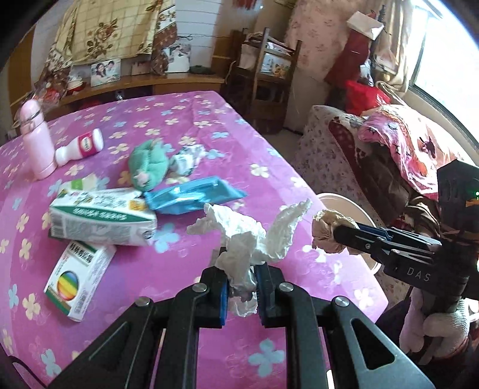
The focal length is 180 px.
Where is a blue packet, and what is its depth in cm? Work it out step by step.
Position in the image: (192, 197)
Edges: (191, 181), (198, 210)
Apparent span = sqrt((198 - 191)**2 + (210 - 181)**2) = 30 px
Actual span ~ 3.6 cm
Depth = focal length * actual span / apparent span = 180 * 3.6 / 30 = 21.6 cm
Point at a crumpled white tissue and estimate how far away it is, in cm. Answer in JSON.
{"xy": [248, 236], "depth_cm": 9.6}
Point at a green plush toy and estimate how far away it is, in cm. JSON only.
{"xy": [148, 166], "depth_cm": 23.2}
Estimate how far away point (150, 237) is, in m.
0.17
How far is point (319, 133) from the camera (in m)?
0.84
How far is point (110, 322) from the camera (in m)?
0.12
